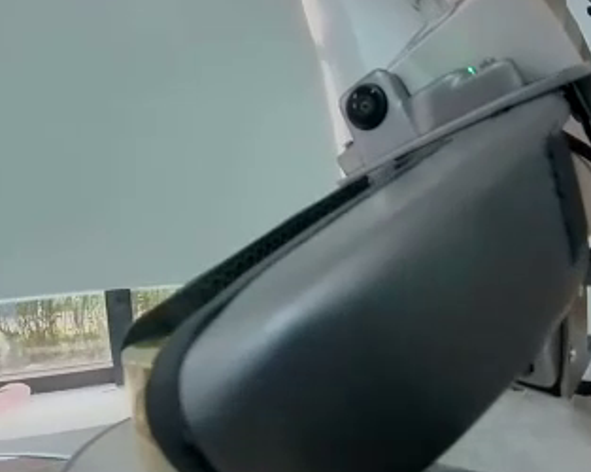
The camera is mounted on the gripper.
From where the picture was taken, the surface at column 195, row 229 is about 86.0 cm away.
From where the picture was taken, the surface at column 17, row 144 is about 59.2 cm away.
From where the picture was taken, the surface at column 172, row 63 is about 94.8 cm away.
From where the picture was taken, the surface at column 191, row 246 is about 84.0 cm away.
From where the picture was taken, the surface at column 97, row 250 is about 67.1 cm away.
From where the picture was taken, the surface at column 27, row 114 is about 62.1 cm away.
